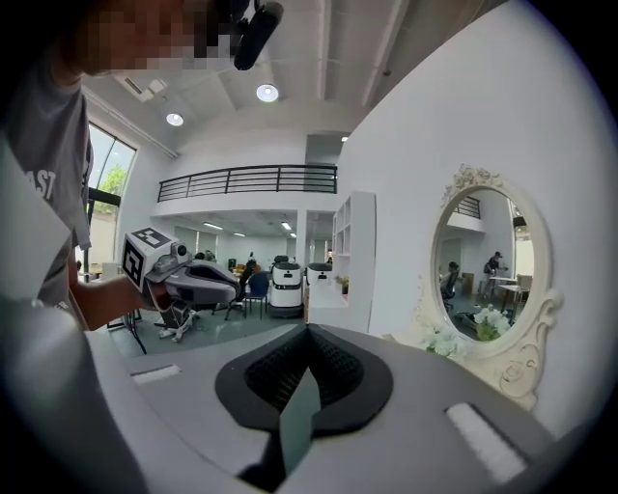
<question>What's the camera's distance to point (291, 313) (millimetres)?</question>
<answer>2687 mm.</answer>
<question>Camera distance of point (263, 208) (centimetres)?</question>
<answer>367 cm.</answer>
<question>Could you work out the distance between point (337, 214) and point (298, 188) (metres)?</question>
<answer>2.21 m.</answer>
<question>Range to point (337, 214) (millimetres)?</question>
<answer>2103 mm.</answer>
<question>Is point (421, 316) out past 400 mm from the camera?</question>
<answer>Yes.</answer>
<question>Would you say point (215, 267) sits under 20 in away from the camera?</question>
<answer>Yes.</answer>
